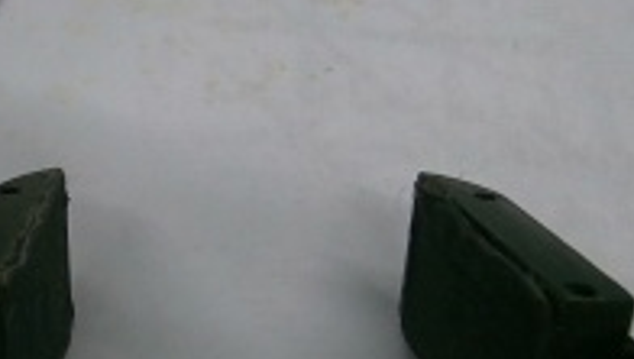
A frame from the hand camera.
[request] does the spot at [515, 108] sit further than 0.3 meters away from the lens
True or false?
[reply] false
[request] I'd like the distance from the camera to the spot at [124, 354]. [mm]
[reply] Looks like 102 millimeters.
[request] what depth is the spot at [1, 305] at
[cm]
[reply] The camera is 6.4 centimeters from the spot at [1, 305].
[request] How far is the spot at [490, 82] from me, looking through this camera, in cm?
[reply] It's 14.4 centimeters away.
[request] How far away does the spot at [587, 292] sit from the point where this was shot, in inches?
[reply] 2.8 inches.
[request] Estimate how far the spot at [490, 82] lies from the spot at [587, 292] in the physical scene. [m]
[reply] approx 0.078 meters
